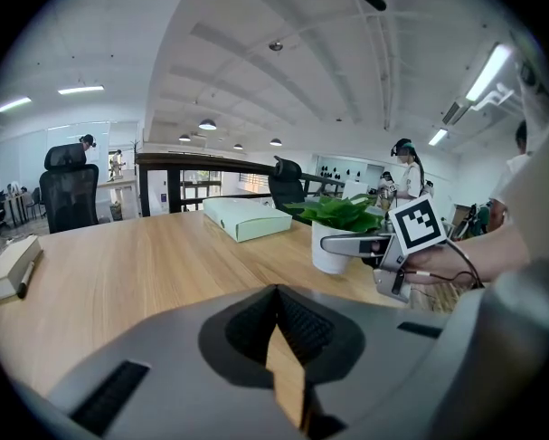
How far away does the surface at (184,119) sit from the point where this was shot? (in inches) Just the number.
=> 167
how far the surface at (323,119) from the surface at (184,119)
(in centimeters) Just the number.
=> 570
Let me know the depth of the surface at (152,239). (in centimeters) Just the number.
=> 31
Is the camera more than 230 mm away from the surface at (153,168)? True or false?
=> True.
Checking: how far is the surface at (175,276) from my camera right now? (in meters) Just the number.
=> 0.22
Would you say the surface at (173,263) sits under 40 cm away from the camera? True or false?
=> True.
